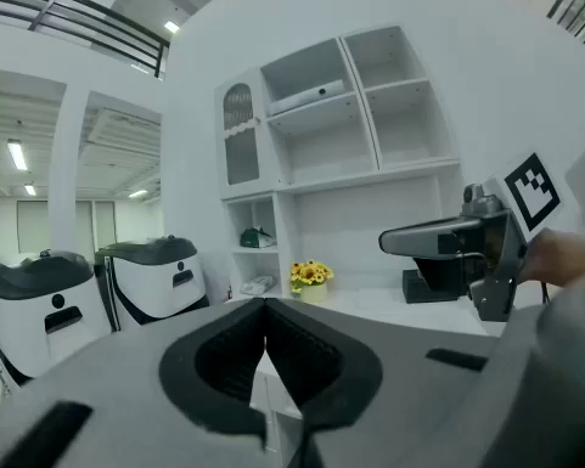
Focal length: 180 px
Operator: Find how much deeper the spot at pixel (268,270) is than the spot at pixel (251,180) in this image. Report lengths in m. Digits only.
Robot: 0.321
Operator: What's the range from the camera to the spot at pixel (296,272) (m)? Digits only.
Robot: 0.840
Operator: what is distance of the spot at pixel (241,280) to the camera
Report lengths in m. Digits only.
Robot: 0.939
Operator: Which one's further back, the spot at pixel (191,122) or the spot at pixel (383,110)?
Robot: spot at pixel (191,122)
Operator: From this vantage point, how far off is the spot at pixel (218,232) (m)? Digits only.
Robot: 1.210
